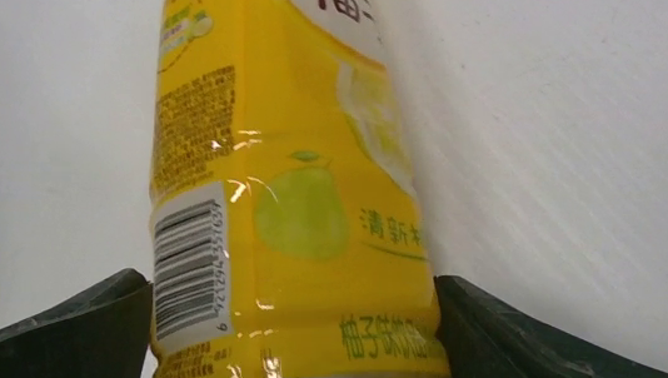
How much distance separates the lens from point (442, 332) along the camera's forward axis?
137mm

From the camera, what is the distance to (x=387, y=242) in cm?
11.9

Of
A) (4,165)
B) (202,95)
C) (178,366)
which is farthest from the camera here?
(4,165)

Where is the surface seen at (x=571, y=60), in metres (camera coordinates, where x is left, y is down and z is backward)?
(-0.072, -0.039, -0.173)

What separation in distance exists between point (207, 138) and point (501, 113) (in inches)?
3.78

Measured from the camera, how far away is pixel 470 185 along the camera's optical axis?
167mm

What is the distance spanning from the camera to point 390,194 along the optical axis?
0.12m

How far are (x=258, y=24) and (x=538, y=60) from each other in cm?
9.4

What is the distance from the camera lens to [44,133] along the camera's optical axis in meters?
0.21

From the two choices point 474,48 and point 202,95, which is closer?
point 202,95

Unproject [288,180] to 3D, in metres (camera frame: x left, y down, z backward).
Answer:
(0.010, -0.002, -0.115)

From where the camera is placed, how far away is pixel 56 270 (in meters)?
0.19

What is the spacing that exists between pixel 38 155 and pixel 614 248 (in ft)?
0.67

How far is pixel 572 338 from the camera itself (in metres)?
0.10

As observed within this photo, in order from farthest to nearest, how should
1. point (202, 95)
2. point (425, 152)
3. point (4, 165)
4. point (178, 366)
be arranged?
point (4, 165)
point (425, 152)
point (202, 95)
point (178, 366)

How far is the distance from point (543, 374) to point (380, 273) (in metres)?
0.04

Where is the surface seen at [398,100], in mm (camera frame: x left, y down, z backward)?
(-21, -29, -181)

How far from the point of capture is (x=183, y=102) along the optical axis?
0.419 feet

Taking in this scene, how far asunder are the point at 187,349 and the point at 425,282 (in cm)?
5.3

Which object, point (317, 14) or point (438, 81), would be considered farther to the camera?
point (438, 81)

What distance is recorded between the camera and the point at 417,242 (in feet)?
0.41

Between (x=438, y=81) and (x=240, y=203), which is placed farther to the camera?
(x=438, y=81)

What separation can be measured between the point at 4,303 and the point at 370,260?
0.499 ft
